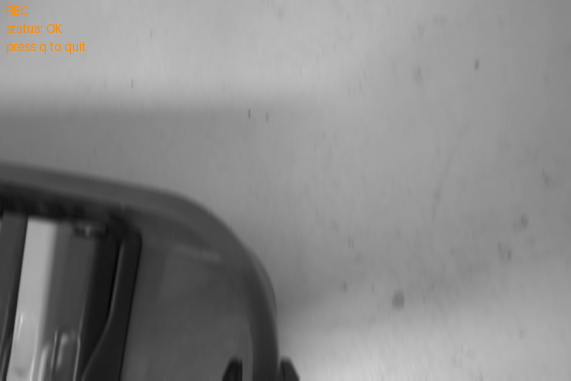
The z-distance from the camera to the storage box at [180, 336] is 161 millimetres.
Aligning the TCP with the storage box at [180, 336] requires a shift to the left.
